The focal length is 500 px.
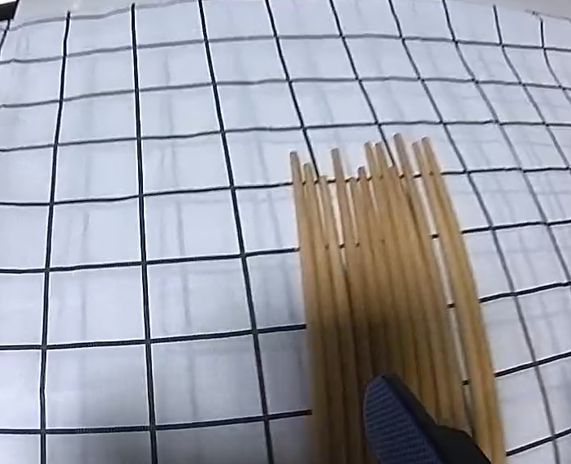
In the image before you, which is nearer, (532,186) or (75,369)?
(75,369)

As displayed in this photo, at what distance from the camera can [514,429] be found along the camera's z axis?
0.683 feet

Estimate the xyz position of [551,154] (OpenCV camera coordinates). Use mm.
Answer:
(187, -51, 307)

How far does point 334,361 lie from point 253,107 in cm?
15.3

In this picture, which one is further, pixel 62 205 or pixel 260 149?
pixel 260 149

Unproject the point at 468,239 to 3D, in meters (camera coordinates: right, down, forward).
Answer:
(0.101, 0.004, 0.259)

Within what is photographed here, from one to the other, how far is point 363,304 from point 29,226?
167 millimetres

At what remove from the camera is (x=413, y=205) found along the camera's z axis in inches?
10.33

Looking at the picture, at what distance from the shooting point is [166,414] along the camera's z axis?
19.2cm

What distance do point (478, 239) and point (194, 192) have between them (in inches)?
6.14

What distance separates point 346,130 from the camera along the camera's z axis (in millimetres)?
287

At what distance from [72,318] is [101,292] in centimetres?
1.8

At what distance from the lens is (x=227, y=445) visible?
189 mm

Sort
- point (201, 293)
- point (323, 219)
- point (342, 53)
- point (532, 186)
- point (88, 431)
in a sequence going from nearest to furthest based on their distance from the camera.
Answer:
point (88, 431) < point (201, 293) < point (323, 219) < point (532, 186) < point (342, 53)

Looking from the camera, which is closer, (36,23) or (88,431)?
(88,431)

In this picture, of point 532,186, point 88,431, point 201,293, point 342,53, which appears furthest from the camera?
point 342,53

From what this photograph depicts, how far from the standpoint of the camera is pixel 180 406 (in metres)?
0.19

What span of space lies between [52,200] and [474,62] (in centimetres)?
30.7

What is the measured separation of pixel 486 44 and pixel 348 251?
231 mm

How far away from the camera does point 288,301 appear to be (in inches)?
8.92

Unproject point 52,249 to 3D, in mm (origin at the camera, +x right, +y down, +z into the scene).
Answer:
(-112, 8, 221)

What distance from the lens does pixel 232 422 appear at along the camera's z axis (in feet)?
0.64

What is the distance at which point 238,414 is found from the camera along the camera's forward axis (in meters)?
0.20
